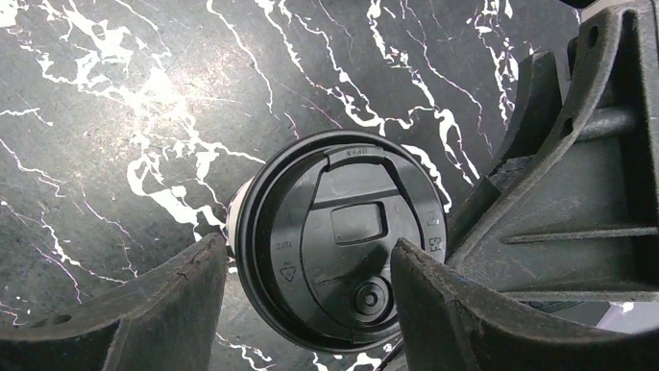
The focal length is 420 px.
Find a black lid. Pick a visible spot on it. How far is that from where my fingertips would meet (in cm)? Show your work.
Where the fingertips would meet: at (306, 243), depth: about 14.9 cm
Black lid: at (342, 197), depth: about 15.1 cm
Forward = object depth - fingertip depth = 15.1 - 14.9 = 0.2 cm
Right of the fingertips: about 1.3 cm
Down from the fingertips: about -1.7 cm
Total distance = sqrt(forward^2 + right^2 + down^2) = sqrt(0.2^2 + 1.3^2 + (-1.7)^2) = 2.1 cm
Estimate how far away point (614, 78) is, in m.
0.145
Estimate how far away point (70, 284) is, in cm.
22.8
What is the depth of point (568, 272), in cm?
15.7
